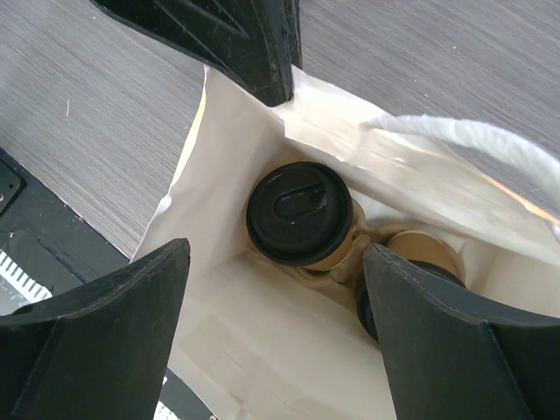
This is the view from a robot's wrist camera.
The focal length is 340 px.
[request] quick q: pixel 296,247 farther from cam than pixel 261,55? Write 1 for yes and 0 for no.
[reply] 1
[request] Which is at less depth: pixel 517,316 or pixel 433,107?
[reply] pixel 517,316
[request] Distance to pixel 155,129 exceeds distance to pixel 240,141 by how much? Measure in inches. Roughly is fine.
[reply] around 9 inches
[request] How far apart, point to point, are pixel 433,107 and pixel 240,141? Measure in inches. Roughly is fine.
[reply] around 11 inches
